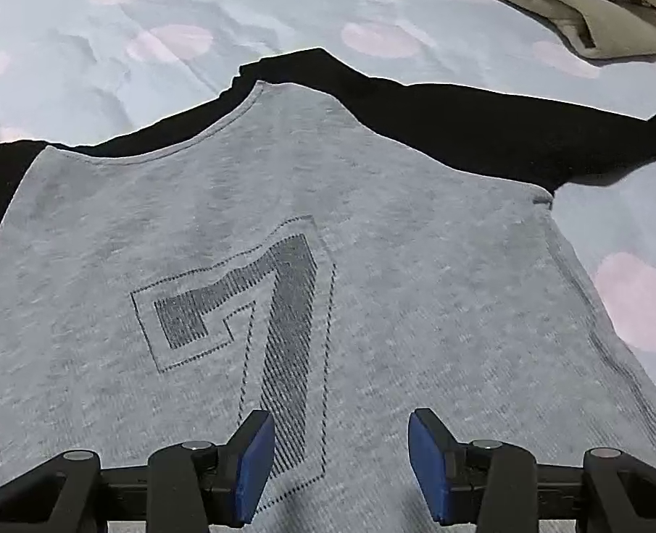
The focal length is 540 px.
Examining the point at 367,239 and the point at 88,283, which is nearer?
the point at 88,283

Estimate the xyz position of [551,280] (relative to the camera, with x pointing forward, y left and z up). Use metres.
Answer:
(0.281, -0.124, -0.007)

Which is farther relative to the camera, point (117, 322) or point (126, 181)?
point (126, 181)

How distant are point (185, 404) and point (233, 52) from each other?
29.8 centimetres

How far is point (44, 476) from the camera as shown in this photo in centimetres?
8.1

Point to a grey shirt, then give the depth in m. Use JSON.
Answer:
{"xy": [224, 258], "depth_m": 0.268}

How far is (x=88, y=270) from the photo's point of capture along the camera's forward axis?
25.4 centimetres

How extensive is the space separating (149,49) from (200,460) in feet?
1.307

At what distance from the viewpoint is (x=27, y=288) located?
243 millimetres

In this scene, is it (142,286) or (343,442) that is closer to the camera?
(343,442)

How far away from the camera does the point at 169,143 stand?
313 mm

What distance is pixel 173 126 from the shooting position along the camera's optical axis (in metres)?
0.325

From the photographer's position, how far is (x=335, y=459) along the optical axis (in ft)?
0.701

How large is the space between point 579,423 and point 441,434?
0.152m

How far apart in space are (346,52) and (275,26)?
7.5cm

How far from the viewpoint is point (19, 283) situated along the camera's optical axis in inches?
9.62

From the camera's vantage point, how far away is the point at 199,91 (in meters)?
0.370

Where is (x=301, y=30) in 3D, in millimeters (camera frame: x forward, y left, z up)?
(440, 24, 207)
